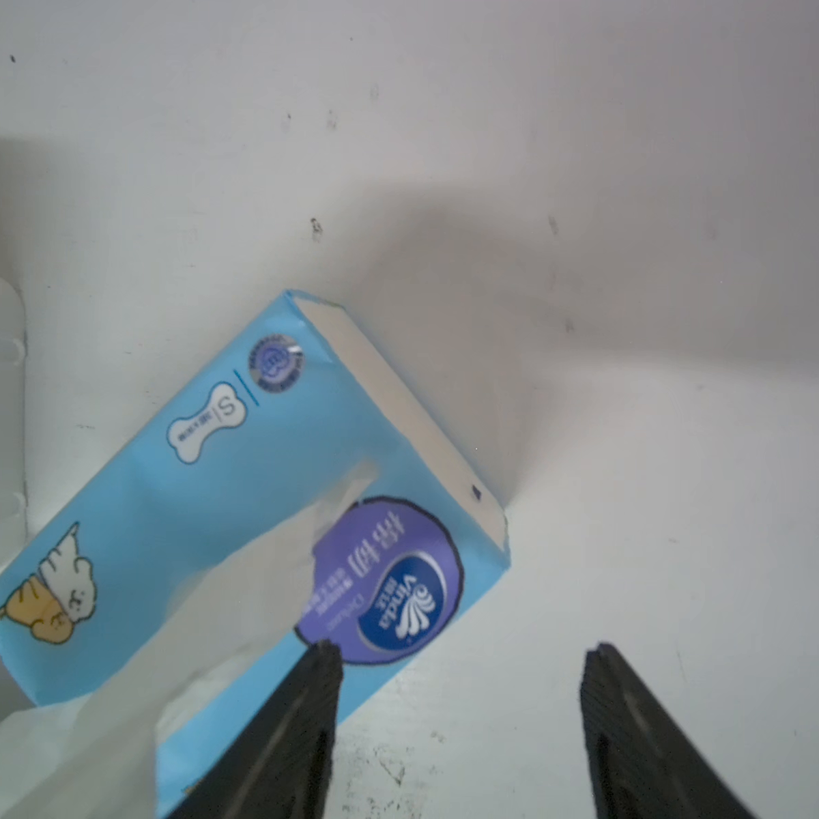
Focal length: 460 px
1. To grab the blue plastic tissue pack, do I steer left or right?
left
2. Along the approach direction, how far is the blue plastic tissue pack past the fingertips?
about 45 millimetres
3. Given the wrist camera frame, should the end effector be moved up or down to point directly at the blue plastic tissue pack?
up
